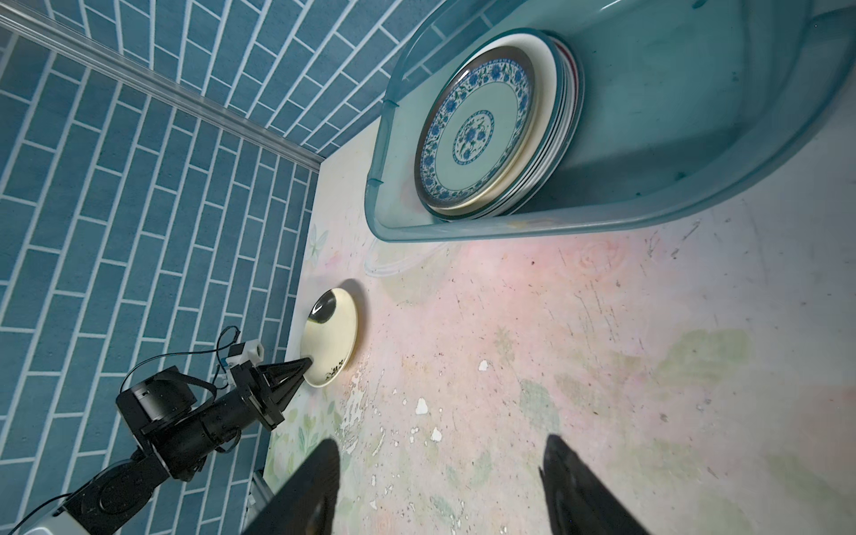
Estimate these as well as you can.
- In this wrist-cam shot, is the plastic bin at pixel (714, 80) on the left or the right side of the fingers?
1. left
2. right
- 2.
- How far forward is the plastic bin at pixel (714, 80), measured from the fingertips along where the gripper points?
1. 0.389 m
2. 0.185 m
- 2.
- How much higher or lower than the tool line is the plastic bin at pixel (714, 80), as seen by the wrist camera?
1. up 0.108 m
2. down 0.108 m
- 1.
